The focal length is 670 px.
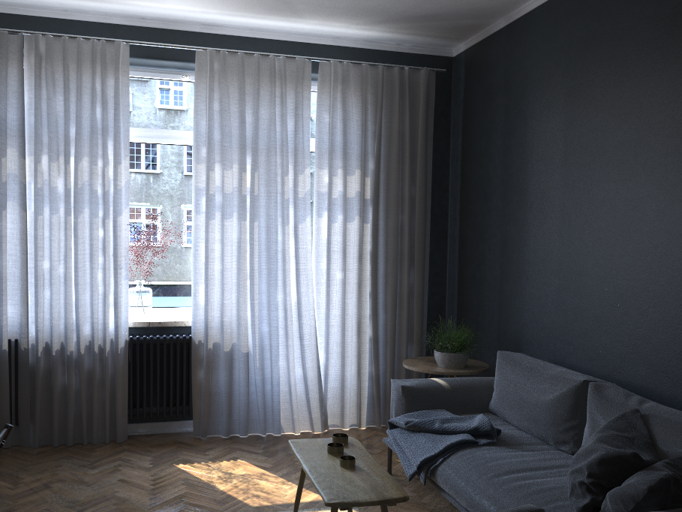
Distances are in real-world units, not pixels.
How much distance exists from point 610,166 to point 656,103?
1.38 ft

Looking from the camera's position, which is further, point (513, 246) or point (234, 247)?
point (234, 247)

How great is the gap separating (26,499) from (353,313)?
251 cm

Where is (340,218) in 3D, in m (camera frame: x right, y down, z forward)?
(-0.01, -0.28, 5.05)

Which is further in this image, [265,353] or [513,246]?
[265,353]

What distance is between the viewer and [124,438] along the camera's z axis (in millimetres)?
4662

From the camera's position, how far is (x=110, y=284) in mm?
4623

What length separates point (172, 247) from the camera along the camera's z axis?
16.7 ft

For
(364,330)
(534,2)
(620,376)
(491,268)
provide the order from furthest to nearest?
(364,330) > (491,268) > (534,2) > (620,376)

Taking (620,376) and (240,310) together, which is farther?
(240,310)

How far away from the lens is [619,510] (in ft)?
7.47

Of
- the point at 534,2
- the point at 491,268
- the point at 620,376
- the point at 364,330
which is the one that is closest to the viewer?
the point at 620,376

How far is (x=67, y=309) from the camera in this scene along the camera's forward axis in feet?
14.8

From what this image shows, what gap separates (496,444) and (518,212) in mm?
1678

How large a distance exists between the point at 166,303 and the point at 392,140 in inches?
84.2

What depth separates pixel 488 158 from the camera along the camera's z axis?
4.85 metres

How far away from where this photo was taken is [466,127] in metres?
5.20

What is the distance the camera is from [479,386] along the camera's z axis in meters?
4.10

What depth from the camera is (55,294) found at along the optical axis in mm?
4485

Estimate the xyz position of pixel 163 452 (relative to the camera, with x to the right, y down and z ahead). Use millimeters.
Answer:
(-1196, 1325, 4448)

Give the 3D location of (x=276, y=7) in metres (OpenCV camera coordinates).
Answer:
(-0.43, -1.66, 4.50)

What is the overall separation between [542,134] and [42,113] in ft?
10.7

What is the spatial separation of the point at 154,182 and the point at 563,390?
3.30 m
